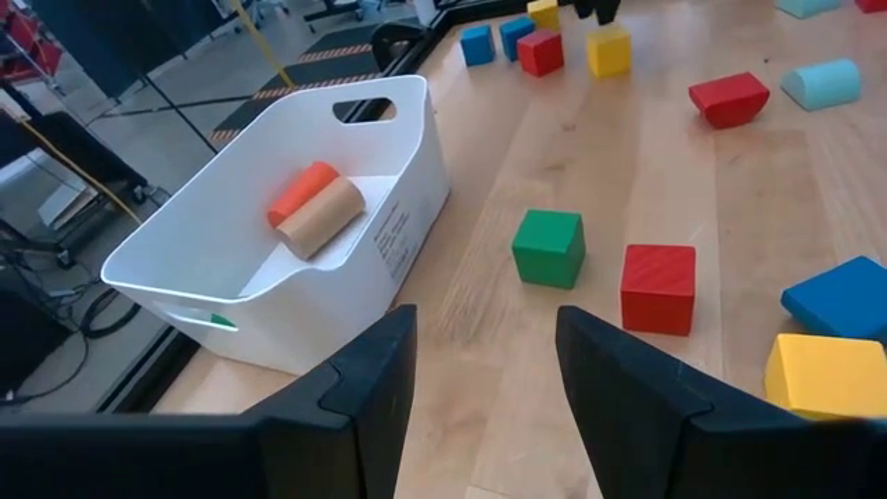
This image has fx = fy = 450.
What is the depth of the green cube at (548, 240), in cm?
24.7
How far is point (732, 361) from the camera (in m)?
0.192
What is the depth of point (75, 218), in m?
2.415
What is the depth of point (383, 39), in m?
0.559
